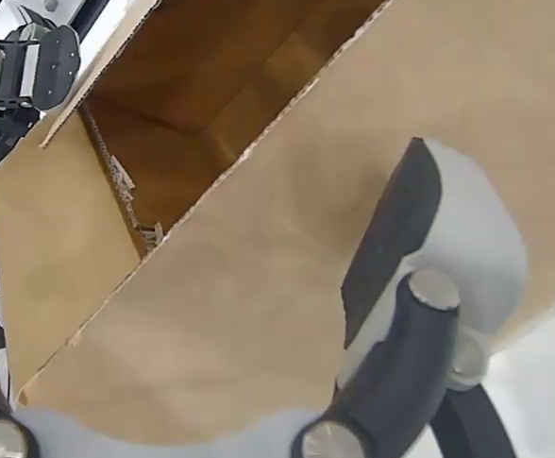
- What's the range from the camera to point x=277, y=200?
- 12.8 centimeters
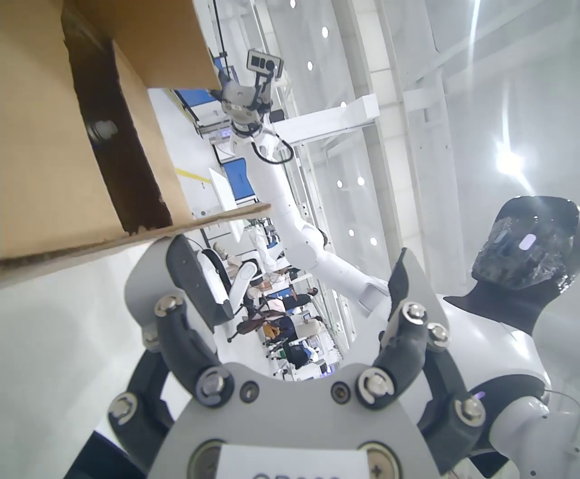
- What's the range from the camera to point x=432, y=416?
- 6.4 centimeters
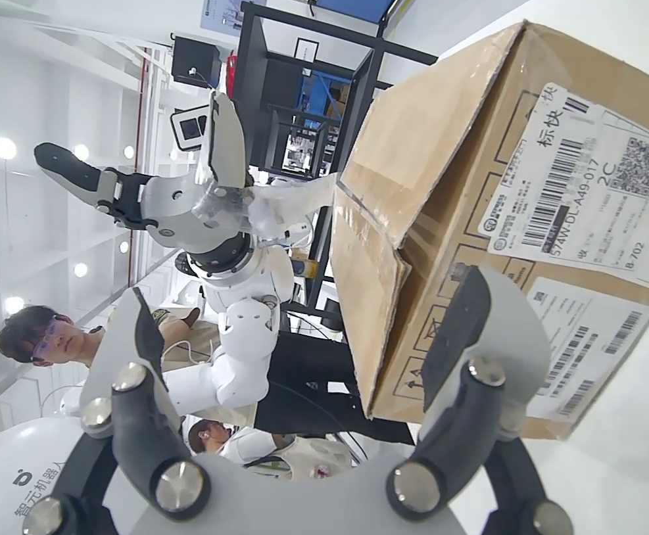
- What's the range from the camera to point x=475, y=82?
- 15.7 centimeters
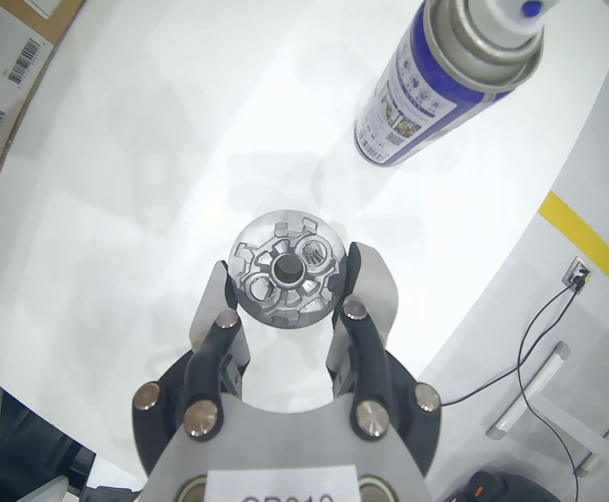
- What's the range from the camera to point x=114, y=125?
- 15.9 centimeters
